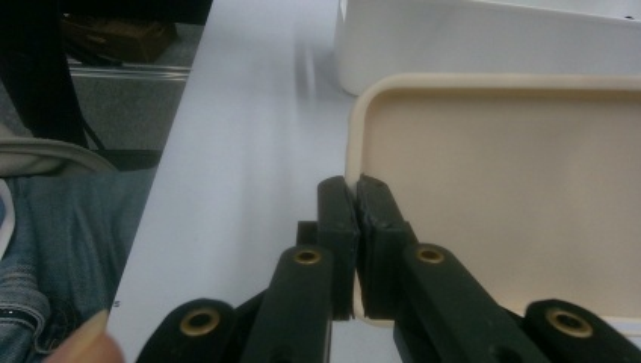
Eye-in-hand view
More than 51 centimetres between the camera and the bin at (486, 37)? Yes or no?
No

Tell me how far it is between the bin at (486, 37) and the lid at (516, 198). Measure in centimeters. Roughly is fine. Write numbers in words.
Eighteen centimetres

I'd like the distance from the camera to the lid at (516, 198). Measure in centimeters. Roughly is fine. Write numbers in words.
Twelve centimetres

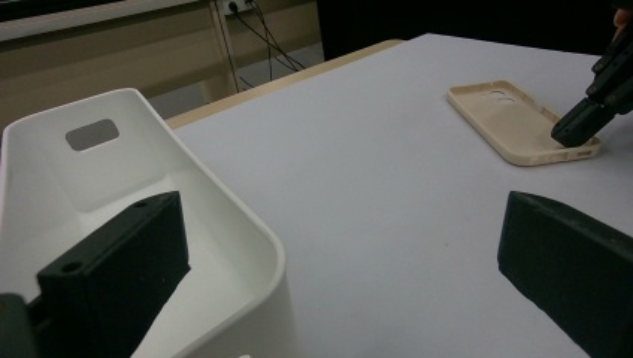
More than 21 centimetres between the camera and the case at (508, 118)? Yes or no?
Yes

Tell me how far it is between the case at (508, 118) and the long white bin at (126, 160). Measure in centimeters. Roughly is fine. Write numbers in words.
Forty-one centimetres

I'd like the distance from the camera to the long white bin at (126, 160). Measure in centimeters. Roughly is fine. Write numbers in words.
Thirty-one centimetres

